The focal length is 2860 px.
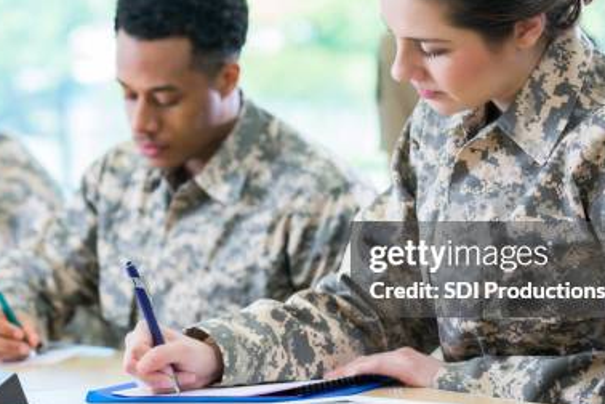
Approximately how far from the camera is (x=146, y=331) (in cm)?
420

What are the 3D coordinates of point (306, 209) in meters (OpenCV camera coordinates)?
(0.01, 0.01, 5.49)

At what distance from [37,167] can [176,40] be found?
183 centimetres

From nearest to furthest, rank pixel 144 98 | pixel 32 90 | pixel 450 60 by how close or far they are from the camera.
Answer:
1. pixel 450 60
2. pixel 144 98
3. pixel 32 90

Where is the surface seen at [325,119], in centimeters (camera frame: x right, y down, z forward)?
(9, -31, 1086)

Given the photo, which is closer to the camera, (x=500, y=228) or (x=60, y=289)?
(x=500, y=228)

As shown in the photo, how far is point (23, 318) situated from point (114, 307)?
0.28 m

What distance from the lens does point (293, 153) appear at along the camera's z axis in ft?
18.6

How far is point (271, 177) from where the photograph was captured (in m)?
5.62

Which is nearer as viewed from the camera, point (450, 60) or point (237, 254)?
point (450, 60)

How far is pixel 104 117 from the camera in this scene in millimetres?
11243

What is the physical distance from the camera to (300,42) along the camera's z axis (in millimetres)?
10781

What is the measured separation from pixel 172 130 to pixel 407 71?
1452 millimetres

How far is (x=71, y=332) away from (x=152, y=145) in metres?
1.09

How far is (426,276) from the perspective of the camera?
4490 mm

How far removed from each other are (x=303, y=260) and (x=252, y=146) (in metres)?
0.31

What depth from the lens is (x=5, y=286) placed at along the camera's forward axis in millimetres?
5936

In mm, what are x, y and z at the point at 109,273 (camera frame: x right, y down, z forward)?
(-403, 149, 5963)

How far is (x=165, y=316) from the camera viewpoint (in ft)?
18.9

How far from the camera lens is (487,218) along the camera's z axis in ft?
13.9

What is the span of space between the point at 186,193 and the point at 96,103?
556cm

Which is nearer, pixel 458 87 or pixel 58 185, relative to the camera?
pixel 458 87

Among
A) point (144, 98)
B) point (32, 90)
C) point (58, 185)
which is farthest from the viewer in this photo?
point (32, 90)
